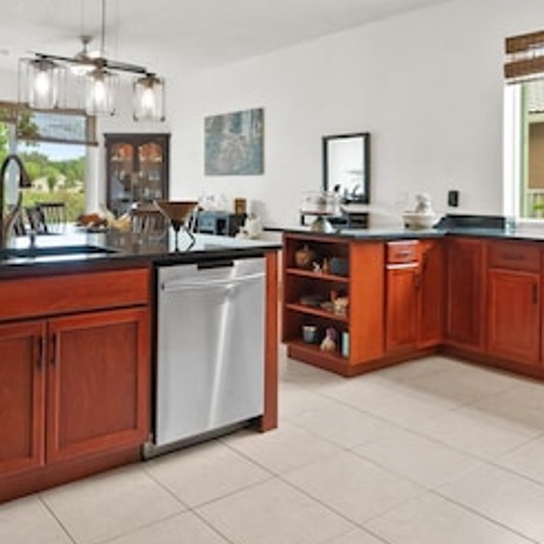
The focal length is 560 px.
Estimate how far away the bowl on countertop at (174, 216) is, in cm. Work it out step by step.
Opposite edges: (155, 202), (198, 202)
Real size ≈ 21.6 cm
Size in pixels = 198 - 155 = 43 px
Depth = focal length · real size / size in pixels = 560 · 21.6 / 43 = 281.3 cm
